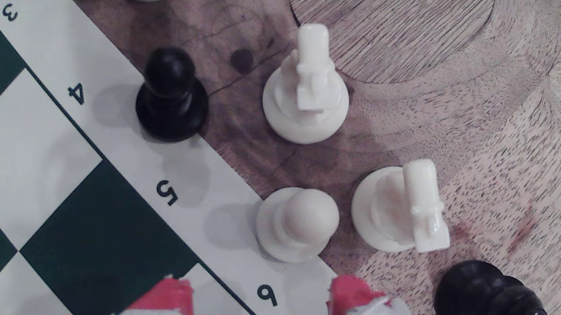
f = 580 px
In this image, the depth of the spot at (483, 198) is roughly 14.6 cm.
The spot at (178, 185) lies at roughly 14.4 cm from the camera.
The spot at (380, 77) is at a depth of 14.9 cm.
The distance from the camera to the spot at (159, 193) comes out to 14.4 cm.
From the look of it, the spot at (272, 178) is 14.6 cm from the camera.
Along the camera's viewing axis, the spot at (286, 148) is 14.6 cm out.
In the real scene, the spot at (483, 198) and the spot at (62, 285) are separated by 11.6 cm, point to point.
